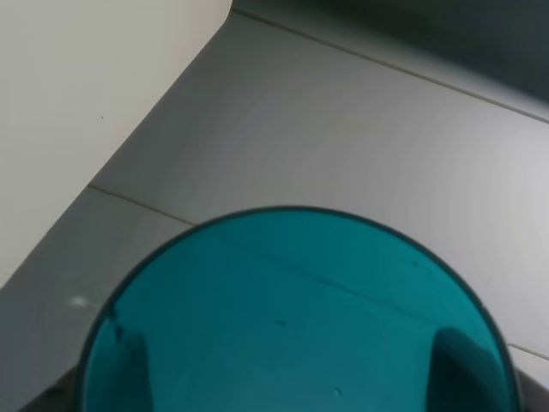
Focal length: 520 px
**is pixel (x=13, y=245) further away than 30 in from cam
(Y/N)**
N

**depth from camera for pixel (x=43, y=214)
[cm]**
34.8 cm

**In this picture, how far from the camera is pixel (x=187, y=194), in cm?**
54.6 cm

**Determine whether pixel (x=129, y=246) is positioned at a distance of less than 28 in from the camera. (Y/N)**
Y

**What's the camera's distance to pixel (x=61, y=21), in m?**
0.290 m

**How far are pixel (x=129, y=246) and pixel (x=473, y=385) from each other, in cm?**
44.3 cm

